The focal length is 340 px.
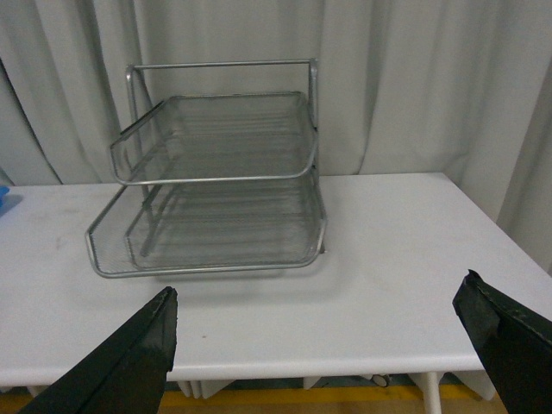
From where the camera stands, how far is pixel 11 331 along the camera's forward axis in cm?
42.1

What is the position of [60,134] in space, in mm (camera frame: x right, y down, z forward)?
(-429, -153, 677)

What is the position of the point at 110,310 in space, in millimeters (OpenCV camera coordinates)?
(-215, 129, 444)

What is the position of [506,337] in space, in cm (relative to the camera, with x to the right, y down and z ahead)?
(5.4, 3.0, 8.0)

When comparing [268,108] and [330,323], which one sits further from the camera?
[268,108]

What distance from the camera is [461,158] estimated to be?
72.0 centimetres

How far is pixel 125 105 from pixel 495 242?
68.6 centimetres

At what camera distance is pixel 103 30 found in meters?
0.572

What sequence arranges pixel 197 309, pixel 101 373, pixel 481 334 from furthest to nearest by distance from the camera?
pixel 197 309 → pixel 481 334 → pixel 101 373

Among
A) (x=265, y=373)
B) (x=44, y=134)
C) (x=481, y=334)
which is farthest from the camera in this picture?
(x=44, y=134)

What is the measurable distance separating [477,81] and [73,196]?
82.5 cm

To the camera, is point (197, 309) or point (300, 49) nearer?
point (197, 309)

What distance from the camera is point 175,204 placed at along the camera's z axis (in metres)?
0.663

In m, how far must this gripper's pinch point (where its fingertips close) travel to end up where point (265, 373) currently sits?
0.309

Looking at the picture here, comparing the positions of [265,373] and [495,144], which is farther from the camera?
[495,144]

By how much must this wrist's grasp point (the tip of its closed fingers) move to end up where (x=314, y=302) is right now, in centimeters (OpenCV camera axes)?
(4.2, 9.7, 35.0)

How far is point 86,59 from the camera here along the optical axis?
59.8 cm

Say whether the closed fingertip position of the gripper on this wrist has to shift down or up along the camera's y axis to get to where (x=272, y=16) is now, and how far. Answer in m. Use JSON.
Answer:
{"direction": "up", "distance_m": 0.354}

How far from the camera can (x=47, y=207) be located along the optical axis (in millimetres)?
668

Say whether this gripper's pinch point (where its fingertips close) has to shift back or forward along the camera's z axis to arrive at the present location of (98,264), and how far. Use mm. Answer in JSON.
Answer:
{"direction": "forward", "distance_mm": 311}

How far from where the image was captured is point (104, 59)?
59.7 centimetres

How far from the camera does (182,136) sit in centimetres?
67.7

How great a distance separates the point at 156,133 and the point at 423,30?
1.649ft

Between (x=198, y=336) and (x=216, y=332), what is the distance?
2.1 centimetres

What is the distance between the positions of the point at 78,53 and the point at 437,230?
68.9cm

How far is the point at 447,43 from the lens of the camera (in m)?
0.582

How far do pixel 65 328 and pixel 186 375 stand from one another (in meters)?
0.176
